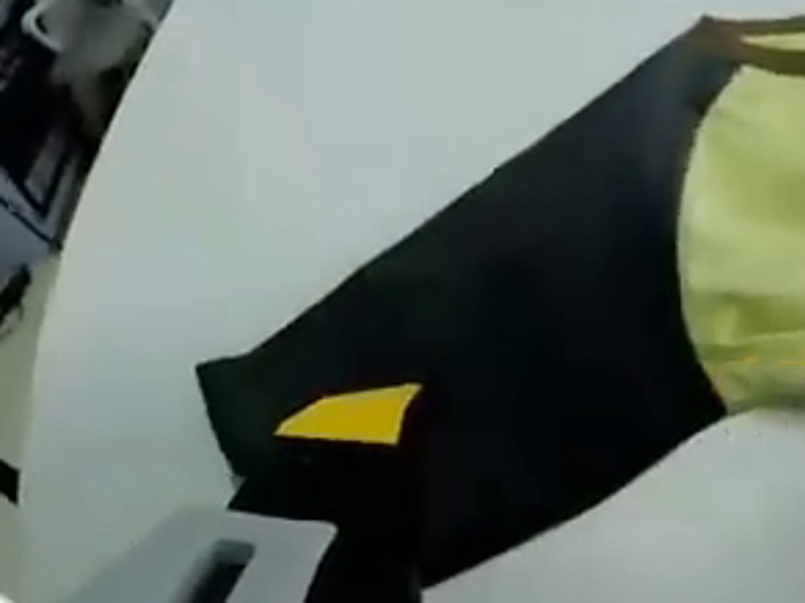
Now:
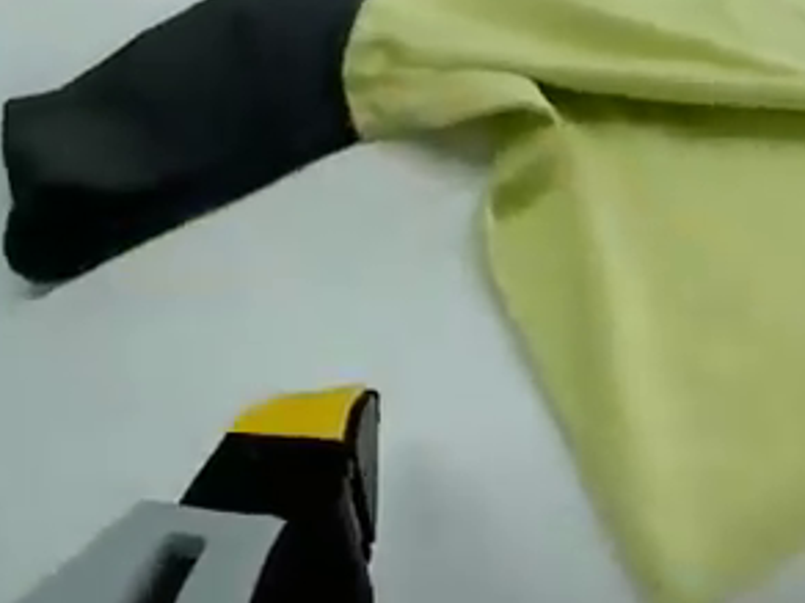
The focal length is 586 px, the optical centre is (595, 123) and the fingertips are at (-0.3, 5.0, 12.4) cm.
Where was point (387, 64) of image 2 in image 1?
[746, 327]
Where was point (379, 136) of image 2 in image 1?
[749, 406]
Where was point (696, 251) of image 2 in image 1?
out of view
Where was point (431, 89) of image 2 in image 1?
out of view
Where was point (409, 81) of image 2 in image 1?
[783, 348]
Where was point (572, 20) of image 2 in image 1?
out of view
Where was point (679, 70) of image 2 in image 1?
out of view
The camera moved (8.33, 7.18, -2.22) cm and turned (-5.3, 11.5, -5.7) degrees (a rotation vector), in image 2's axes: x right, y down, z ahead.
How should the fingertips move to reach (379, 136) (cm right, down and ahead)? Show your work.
Same point in image 1: (749, 406)
Lens distortion: too large to triangulate
Depth ≈ 20.0 cm
Right of the camera ≈ -7.8 cm
Down from the camera ≈ 0.4 cm
Offset = (right, down, depth) - fingertips = (-7.8, 0.4, 20.0) - (-0.3, 5.0, 12.4) = (-7.5, -4.6, 7.6) cm
Would closing now pinch that exact spot? no
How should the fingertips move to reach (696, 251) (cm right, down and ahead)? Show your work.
Same point in image 1: out of view, so can't triangulate
Depth ≈ 17.9 cm
Right of the camera = (x - centre x) * depth / focal length = (696 - 595) * 17.9 / 586 = 3.1 cm
Down from the camera = (y - centre y) * depth / focal length = (251 - 123) * 17.9 / 586 = 3.9 cm
Offset = (right, down, depth) - fingertips = (3.1, 3.9, 17.9) - (-0.3, 5.0, 12.4) = (3.4, -1.1, 5.5) cm
Would closing now pinch that exact spot? no
